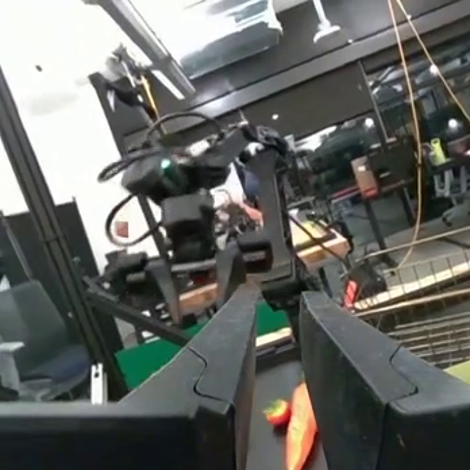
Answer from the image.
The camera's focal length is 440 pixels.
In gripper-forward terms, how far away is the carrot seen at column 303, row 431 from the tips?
Roughly 11.4in ahead of the tips.
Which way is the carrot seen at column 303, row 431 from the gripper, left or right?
Right!
